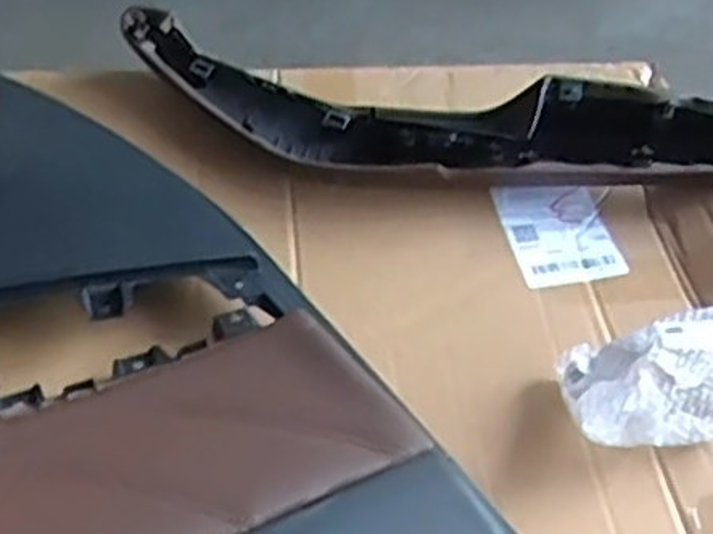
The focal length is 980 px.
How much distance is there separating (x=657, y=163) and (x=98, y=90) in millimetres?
549

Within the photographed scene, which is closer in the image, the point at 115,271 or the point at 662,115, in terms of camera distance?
the point at 115,271

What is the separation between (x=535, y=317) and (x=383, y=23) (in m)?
0.67

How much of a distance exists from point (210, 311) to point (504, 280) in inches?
10.52

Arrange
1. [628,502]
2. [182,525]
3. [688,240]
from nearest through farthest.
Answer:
[182,525], [628,502], [688,240]

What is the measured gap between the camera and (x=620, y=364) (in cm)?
74.4

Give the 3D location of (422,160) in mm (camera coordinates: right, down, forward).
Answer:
(62, -101, 917)

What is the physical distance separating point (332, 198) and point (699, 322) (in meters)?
0.35

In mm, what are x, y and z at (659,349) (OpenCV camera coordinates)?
(229, 63, 735)

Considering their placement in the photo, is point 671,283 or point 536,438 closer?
point 536,438

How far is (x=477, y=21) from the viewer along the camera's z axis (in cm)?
139.4

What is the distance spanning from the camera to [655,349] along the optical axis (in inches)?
28.91

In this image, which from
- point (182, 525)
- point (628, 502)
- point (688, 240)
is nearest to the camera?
point (182, 525)

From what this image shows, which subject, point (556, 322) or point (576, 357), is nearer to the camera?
point (576, 357)

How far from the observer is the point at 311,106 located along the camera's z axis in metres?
1.00

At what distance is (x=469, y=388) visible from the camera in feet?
2.65

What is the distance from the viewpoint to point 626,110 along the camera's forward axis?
913 millimetres

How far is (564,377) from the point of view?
78.9 cm

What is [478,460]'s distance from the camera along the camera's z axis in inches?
29.87

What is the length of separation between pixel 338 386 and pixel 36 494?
0.22m

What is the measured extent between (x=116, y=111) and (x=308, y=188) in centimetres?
20.7

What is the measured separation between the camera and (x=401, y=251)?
34.64 inches

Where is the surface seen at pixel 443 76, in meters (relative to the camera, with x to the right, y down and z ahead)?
(0.095, -0.209, 1.062)
